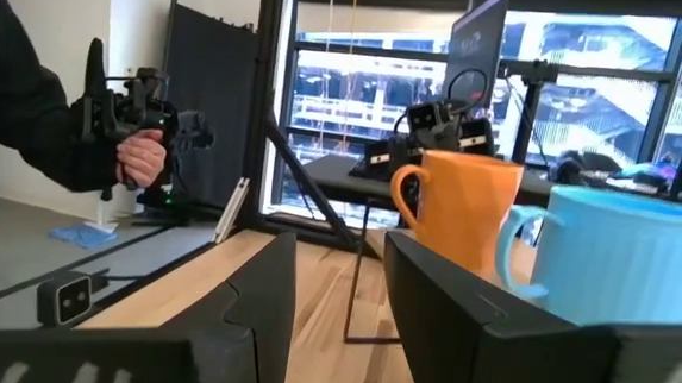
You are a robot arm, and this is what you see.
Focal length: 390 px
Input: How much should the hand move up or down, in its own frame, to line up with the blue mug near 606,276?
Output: Go 0.077 m down.
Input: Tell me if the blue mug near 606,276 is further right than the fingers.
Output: Yes
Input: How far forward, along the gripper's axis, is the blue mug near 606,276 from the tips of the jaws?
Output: About 0.099 m along the axis.
